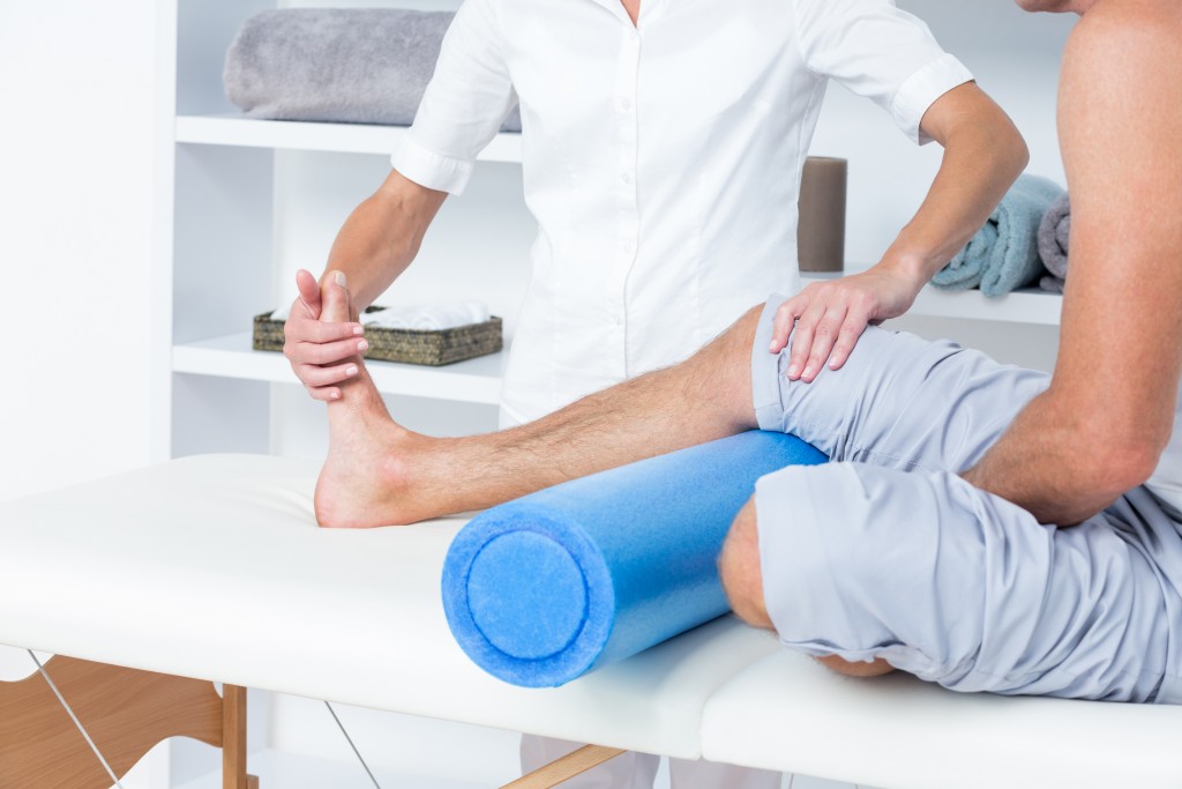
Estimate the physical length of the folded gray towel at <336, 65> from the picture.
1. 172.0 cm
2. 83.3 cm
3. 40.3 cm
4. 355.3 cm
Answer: 3. 40.3 cm
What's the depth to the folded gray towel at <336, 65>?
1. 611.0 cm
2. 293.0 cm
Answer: 2. 293.0 cm
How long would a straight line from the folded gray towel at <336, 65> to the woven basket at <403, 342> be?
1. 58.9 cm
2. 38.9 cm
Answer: 2. 38.9 cm
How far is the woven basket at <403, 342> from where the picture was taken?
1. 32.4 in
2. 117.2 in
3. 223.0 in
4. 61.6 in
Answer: 2. 117.2 in
